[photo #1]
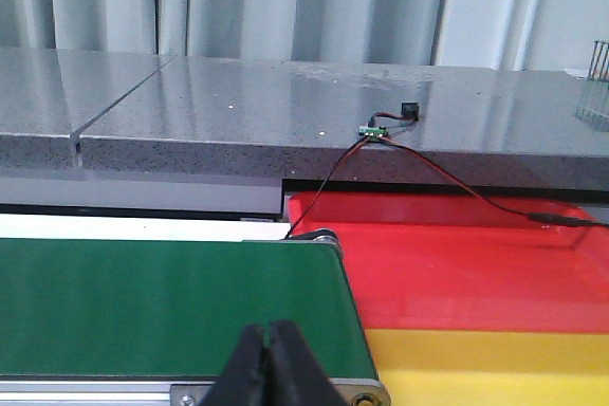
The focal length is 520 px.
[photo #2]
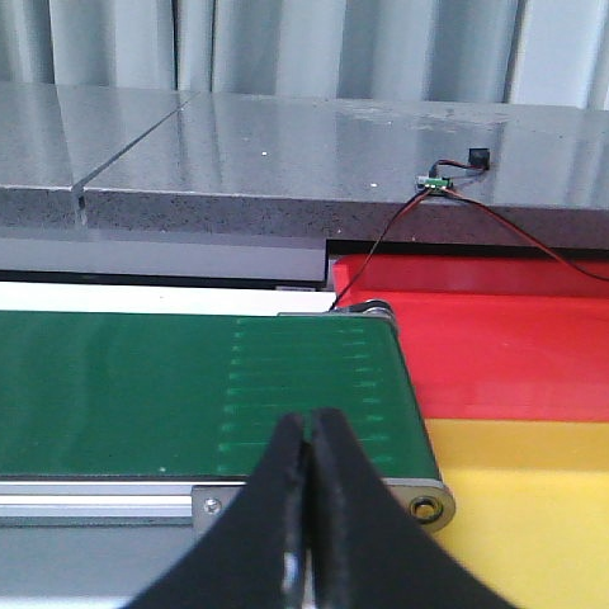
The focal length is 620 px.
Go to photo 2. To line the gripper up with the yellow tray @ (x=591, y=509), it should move 15.4 centimetres right and 16.8 centimetres down.
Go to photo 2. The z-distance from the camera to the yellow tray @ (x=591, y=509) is 35.2 centimetres.
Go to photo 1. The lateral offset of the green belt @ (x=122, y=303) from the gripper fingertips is 9.5 centimetres left.
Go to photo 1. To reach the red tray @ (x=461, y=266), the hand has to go right.
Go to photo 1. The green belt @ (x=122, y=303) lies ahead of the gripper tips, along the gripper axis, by 18.9 centimetres.
